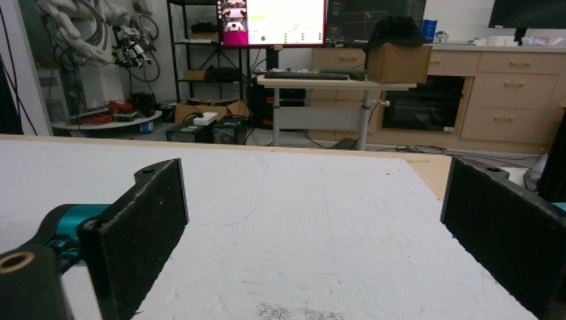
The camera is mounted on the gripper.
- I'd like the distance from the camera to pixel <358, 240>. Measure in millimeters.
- 238 millimeters
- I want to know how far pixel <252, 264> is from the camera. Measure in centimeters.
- 21.1 centimeters
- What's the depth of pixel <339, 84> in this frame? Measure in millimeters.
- 1427 millimeters
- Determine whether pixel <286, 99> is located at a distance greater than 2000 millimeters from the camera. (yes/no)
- yes
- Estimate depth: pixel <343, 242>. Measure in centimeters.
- 23.7 centimeters
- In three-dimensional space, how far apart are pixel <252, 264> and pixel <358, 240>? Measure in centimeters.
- 8.9 centimeters
